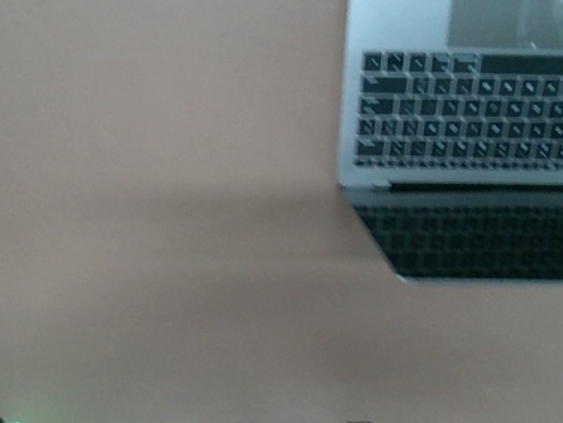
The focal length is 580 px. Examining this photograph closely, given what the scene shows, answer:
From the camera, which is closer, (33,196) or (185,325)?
(33,196)

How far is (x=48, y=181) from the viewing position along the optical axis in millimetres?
514

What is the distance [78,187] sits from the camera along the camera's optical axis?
0.519 metres

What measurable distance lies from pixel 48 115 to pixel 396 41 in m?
0.310

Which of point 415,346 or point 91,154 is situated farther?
point 415,346

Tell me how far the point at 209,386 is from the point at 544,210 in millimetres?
356

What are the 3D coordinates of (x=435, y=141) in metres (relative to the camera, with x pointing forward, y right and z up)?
(0.537, 0.136, 0.063)

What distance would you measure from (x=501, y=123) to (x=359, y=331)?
0.237 m

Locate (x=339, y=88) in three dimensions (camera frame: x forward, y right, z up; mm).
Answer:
(517, 50, 107)

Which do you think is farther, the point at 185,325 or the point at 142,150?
the point at 185,325

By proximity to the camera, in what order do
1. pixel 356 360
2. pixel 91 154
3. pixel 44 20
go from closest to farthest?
pixel 44 20 < pixel 91 154 < pixel 356 360

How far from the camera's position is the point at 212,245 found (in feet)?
1.806

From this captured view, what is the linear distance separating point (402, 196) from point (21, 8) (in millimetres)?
366

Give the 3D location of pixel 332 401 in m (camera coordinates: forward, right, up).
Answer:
(0.617, 0.052, -0.199)

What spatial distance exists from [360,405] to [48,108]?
43.3 centimetres

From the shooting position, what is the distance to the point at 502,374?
0.626 meters

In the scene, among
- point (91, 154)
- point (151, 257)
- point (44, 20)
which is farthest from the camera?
point (151, 257)

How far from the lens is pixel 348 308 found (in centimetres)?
58.6

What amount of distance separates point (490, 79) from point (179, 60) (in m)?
0.270

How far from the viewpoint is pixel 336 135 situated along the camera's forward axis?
0.530 metres

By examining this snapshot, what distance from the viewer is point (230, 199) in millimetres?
538

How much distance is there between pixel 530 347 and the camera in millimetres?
619

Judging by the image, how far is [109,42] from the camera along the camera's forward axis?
1.585 ft
